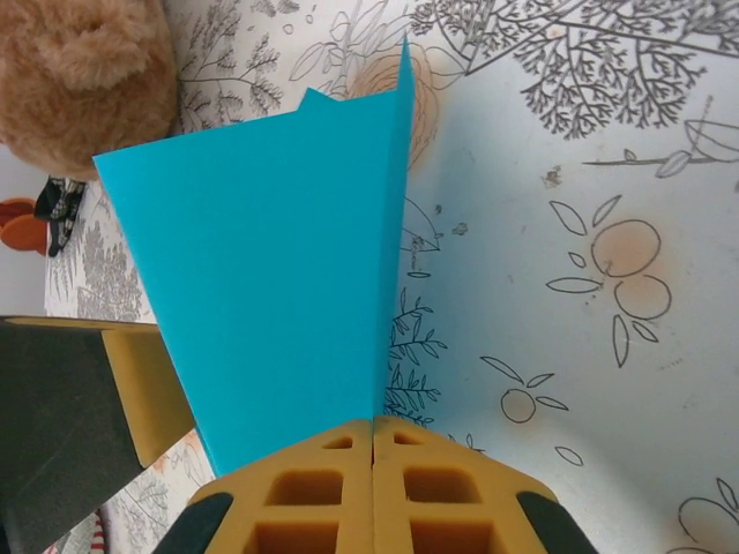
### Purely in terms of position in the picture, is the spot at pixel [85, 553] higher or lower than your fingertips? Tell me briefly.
In the picture, the spot at pixel [85, 553] appears lower than the fingertips.

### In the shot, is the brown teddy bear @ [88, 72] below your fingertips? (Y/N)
N.

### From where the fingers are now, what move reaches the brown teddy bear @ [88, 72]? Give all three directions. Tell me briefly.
I'd say 0.114 m left, 0.066 m up and 0.129 m forward.

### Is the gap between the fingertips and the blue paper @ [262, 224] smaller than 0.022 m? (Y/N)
N

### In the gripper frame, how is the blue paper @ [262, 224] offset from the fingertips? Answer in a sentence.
Move the gripper 0.024 m left, 0.038 m up and 0.025 m forward.

